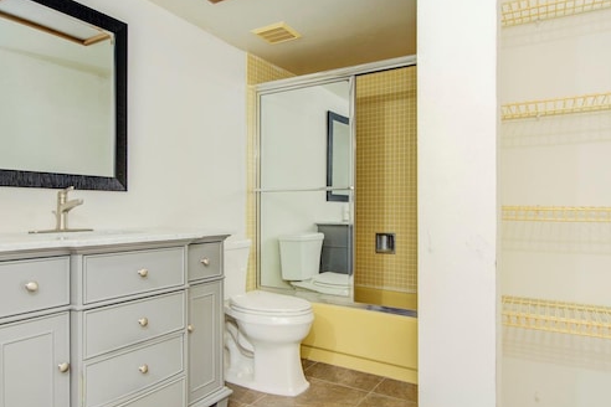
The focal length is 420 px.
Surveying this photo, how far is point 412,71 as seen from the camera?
327 centimetres

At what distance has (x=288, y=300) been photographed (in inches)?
97.1

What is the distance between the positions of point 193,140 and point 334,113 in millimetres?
1005

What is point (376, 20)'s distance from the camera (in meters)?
2.65

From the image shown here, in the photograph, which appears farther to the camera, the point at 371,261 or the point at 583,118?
the point at 371,261

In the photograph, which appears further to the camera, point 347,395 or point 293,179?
point 293,179

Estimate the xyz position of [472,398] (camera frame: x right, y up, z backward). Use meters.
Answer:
(0.44, -0.52, -1.12)

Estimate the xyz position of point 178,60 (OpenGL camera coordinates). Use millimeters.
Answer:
(-770, 865, -2563)

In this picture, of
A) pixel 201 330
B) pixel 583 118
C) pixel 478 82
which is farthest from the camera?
pixel 201 330

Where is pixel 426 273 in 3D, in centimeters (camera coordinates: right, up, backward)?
(34, -20, -119)

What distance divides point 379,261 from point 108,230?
2.15 m

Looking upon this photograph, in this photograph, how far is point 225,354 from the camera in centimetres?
254

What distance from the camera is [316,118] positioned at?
3.12m

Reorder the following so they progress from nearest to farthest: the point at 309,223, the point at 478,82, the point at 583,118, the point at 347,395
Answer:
the point at 478,82 < the point at 583,118 < the point at 347,395 < the point at 309,223

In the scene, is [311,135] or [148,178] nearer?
[148,178]

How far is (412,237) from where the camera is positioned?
330 cm

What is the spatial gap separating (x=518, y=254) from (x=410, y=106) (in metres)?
1.90

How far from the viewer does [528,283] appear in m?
1.69

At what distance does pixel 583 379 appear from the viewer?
1.59 metres

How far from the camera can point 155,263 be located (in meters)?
1.68

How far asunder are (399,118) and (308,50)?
89cm

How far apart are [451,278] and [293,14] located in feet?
6.47

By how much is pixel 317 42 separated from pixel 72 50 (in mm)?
1581
